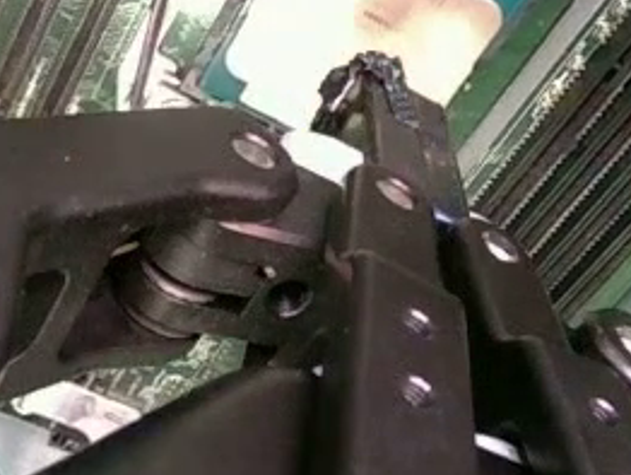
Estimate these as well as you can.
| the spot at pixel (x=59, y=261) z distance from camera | 95 millimetres |
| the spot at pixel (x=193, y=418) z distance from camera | 80 millimetres |
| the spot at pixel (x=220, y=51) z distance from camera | 188 millimetres |
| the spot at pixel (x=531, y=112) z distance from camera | 201 millimetres |
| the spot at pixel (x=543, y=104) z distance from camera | 200 millimetres |
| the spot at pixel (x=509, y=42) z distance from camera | 192 millimetres |
